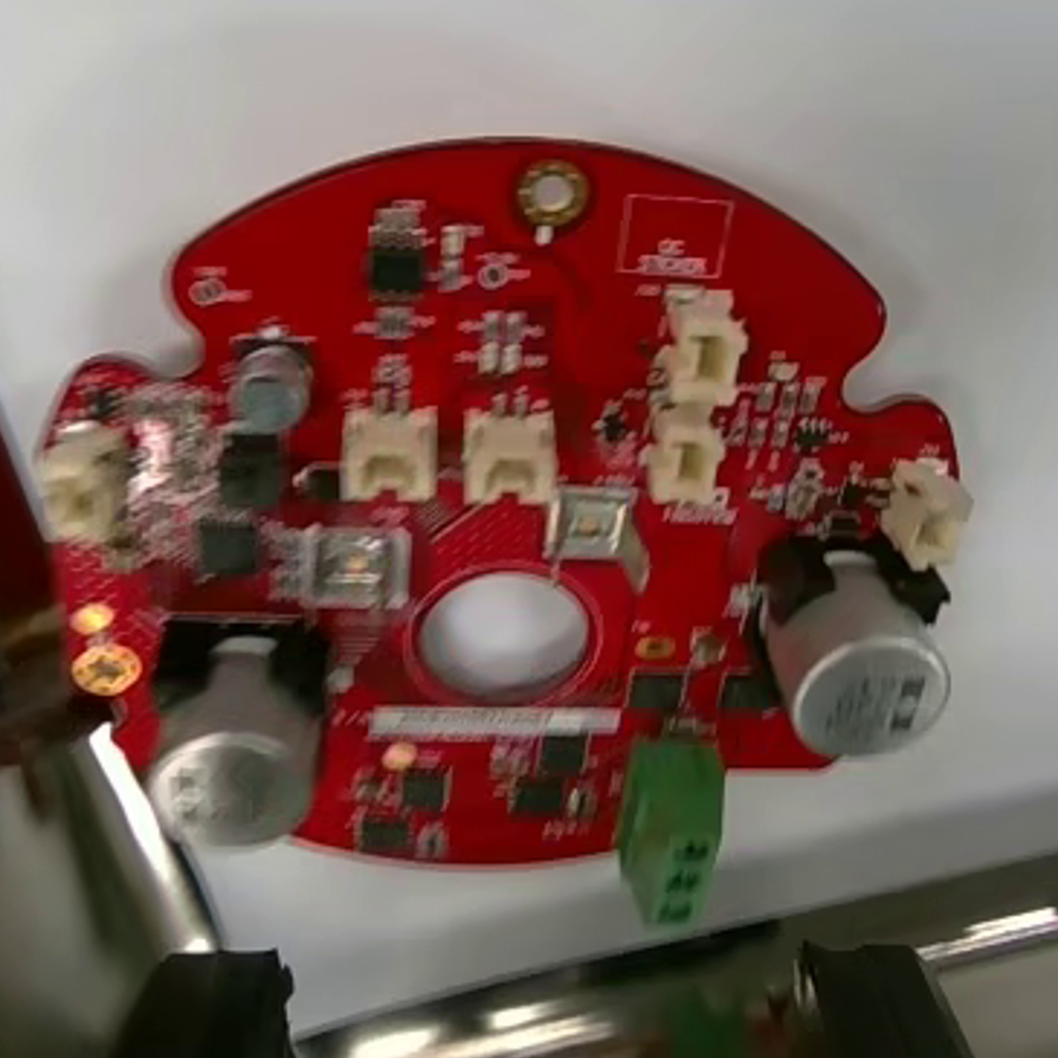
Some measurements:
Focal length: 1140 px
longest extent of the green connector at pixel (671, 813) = 0.8in
